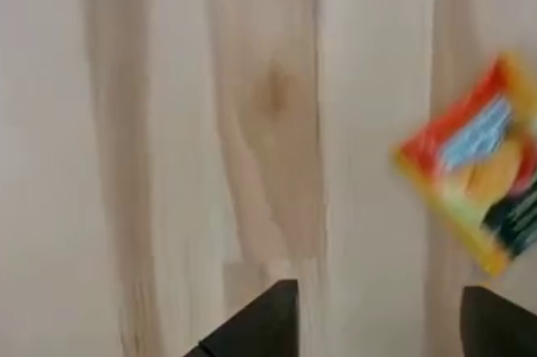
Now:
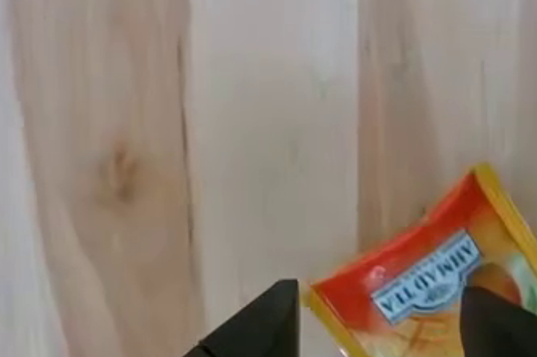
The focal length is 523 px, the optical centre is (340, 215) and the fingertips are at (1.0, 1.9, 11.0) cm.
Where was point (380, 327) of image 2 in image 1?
[446, 172]
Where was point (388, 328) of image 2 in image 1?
[452, 173]
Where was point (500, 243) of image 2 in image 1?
[526, 104]
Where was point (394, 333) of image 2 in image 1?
[456, 176]
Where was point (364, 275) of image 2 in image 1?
[435, 135]
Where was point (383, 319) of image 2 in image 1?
[449, 166]
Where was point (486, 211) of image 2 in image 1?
[515, 82]
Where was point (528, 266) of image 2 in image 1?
out of view
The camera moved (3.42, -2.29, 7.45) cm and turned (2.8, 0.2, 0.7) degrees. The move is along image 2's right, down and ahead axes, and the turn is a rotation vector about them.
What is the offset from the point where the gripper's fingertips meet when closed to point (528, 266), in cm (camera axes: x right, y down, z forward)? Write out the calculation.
Same point in image 1: out of view, so can't triangulate
Depth by eye ~ 15.3 cm
Right of the camera = (x - centre x) * depth / focal length = (528 - 340) * 15.3 / 523 = 5.5 cm
Down from the camera = (y - centre y) * depth / focal length = (266 - 215) * 15.3 / 523 = 1.5 cm
Offset = (right, down, depth) - fingertips = (5.5, 1.5, 15.3) - (1.0, 1.9, 11.0) = (4.5, -0.4, 4.3) cm
Would closing now pinch that exact spot? no
